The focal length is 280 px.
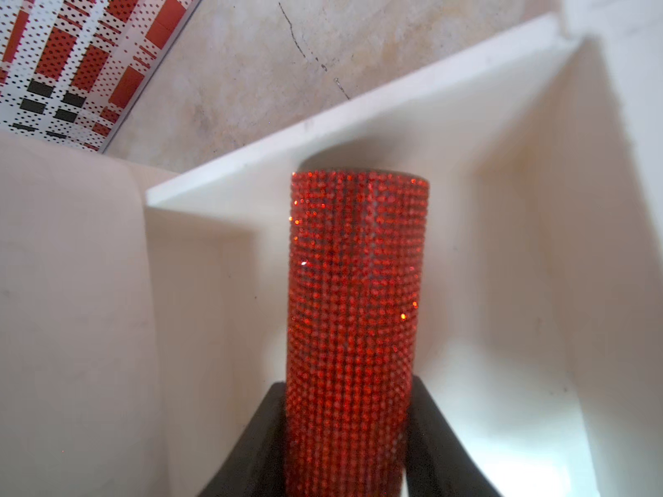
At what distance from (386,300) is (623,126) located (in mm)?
54

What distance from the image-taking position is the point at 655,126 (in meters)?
0.042

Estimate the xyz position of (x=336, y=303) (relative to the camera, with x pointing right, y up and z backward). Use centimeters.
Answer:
(0.1, -1.3, -7.1)

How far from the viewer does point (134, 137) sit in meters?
0.399

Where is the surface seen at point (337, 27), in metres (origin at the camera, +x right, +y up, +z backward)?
(0.006, 0.179, -0.238)

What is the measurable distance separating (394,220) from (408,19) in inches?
8.35

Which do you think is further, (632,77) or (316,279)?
(316,279)

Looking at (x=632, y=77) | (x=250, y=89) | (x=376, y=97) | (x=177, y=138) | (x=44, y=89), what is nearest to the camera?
(x=632, y=77)

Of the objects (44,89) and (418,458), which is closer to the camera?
(418,458)

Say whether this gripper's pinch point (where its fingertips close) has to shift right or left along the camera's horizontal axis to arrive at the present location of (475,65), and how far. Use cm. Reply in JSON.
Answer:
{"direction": "right", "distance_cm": 2.4}

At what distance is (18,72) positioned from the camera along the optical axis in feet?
1.191

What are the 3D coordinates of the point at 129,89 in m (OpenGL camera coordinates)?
(-0.306, 0.226, -0.433)

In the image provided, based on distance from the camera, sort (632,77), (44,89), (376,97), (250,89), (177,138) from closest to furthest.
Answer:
(632,77) → (376,97) → (250,89) → (177,138) → (44,89)

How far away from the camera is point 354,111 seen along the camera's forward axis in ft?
0.220

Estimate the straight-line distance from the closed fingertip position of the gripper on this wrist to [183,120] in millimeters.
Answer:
366

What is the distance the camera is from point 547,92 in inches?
2.39

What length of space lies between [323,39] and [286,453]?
0.927 feet

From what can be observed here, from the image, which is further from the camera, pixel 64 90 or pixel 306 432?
pixel 64 90

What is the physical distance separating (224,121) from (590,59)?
322 mm

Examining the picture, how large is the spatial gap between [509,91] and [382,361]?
0.067 m

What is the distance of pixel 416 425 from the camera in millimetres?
72

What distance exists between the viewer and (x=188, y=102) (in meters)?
0.341

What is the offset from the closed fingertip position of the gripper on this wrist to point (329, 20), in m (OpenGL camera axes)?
(-0.006, 0.237, -0.147)

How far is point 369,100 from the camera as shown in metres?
0.065

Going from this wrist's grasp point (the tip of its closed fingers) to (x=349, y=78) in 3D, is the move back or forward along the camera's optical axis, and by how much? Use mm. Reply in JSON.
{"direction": "forward", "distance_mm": 136}

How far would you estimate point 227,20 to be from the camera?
0.309 m

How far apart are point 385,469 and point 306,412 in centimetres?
2.6
